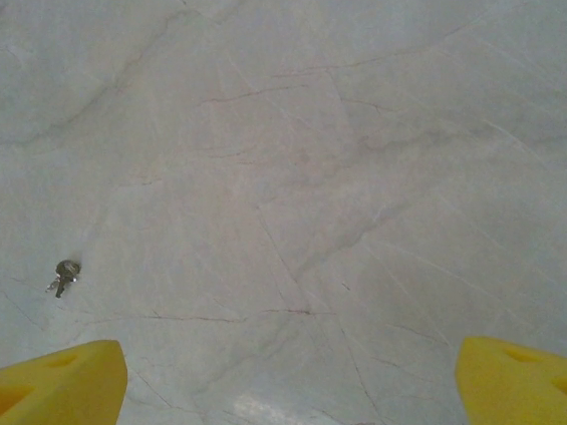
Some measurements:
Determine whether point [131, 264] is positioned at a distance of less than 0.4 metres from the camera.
yes
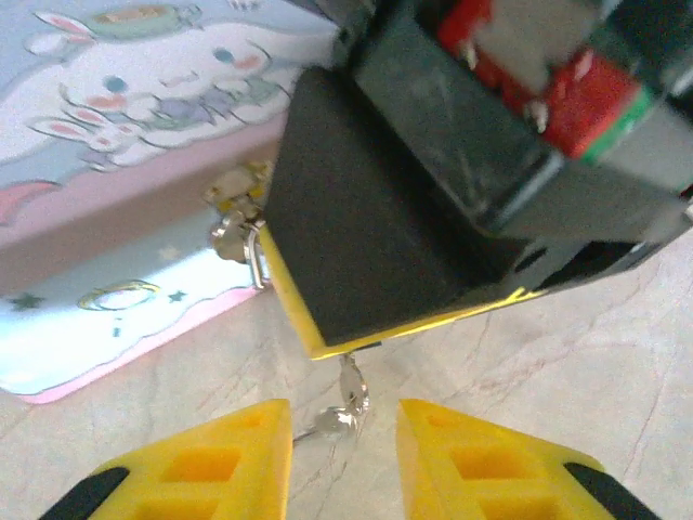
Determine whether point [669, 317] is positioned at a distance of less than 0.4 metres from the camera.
yes
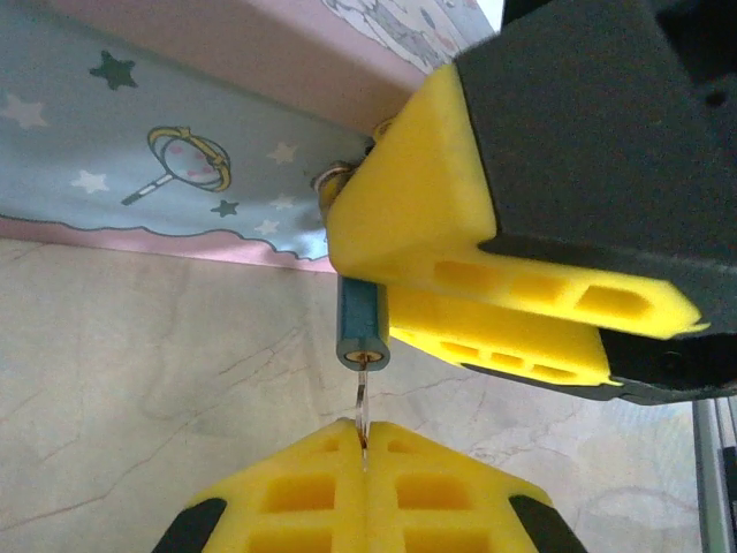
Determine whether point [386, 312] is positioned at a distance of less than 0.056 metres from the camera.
no
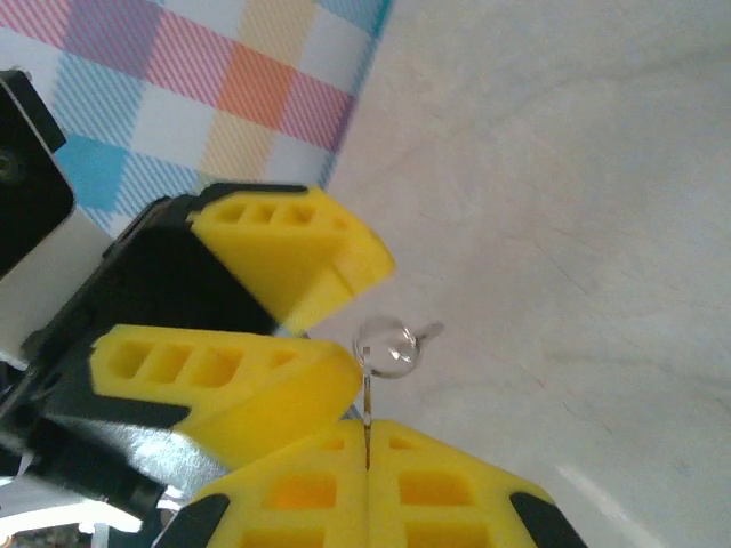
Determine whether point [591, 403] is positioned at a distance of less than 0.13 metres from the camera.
no
